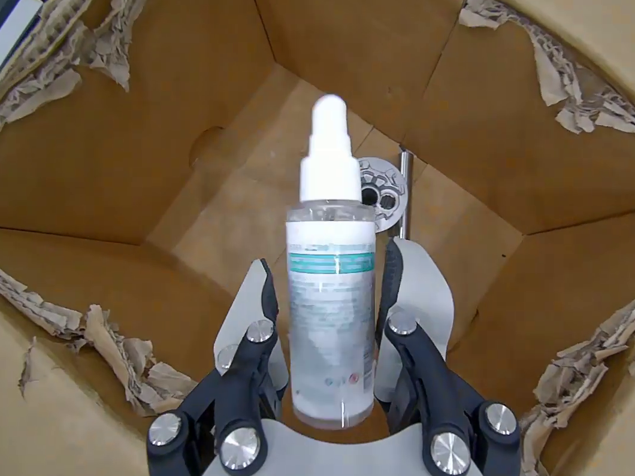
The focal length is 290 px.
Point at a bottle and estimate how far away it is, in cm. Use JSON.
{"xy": [330, 330], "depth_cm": 11.1}
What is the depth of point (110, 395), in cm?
11.4
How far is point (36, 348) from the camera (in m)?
0.110
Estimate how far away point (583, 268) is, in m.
0.172
